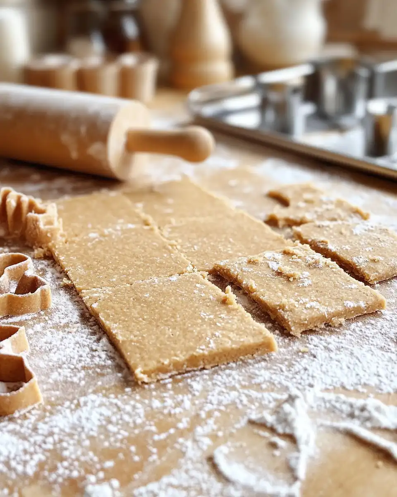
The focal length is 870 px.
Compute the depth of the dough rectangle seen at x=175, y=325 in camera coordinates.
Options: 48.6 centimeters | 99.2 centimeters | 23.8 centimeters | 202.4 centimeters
48.6 centimeters

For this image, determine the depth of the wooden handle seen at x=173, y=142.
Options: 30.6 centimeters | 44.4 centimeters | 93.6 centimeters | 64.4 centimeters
64.4 centimeters

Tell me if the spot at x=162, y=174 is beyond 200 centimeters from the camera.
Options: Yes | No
No

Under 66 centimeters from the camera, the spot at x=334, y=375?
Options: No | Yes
Yes

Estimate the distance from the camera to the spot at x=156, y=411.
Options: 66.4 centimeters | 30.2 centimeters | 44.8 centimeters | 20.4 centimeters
44.8 centimeters

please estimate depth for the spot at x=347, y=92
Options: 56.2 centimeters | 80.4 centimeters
80.4 centimeters

